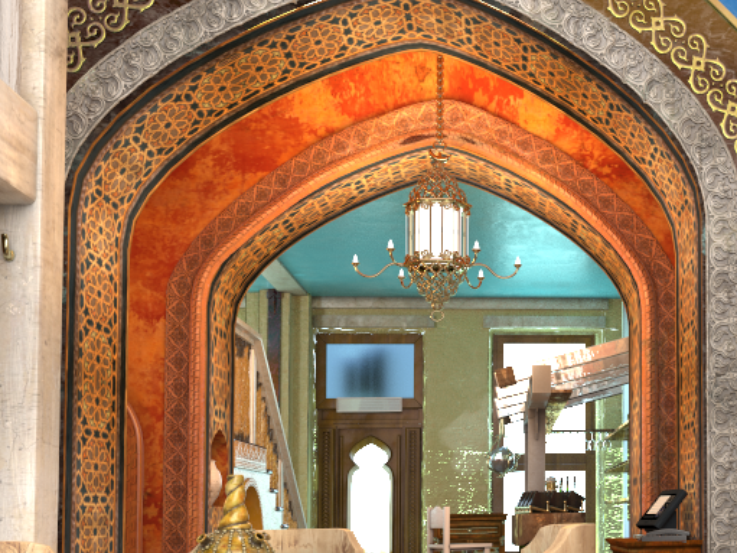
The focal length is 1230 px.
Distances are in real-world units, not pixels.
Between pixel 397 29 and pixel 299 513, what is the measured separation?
8.34 metres

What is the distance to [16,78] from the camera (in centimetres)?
533

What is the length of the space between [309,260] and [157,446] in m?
5.84

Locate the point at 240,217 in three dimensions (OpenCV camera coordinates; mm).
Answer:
(-1014, -454, 10888)

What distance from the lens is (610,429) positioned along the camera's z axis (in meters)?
16.2

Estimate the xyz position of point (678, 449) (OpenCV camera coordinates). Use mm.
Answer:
(2036, 1132, 8044)

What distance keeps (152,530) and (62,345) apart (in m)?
3.39

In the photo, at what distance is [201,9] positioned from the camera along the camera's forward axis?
7.70 m

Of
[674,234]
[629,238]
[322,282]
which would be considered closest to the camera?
[674,234]

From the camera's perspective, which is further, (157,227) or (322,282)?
(322,282)

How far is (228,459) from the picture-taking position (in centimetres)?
1146

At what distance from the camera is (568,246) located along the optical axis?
14862 millimetres

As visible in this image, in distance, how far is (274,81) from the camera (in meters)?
8.60

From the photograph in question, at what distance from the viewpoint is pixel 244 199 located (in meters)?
10.9

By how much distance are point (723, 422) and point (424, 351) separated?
455 inches

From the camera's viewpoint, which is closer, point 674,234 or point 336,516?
point 674,234

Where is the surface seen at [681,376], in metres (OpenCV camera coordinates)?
(2.03, 0.63, 7.99)

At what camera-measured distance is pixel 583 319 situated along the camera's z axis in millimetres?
18185

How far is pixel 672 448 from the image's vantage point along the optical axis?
10.2 metres

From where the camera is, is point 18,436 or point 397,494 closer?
point 18,436

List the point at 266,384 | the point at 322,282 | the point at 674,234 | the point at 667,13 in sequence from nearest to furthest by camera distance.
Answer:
the point at 667,13 → the point at 674,234 → the point at 266,384 → the point at 322,282

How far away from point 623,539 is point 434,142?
3605 mm

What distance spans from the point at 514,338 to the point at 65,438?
37.9 feet
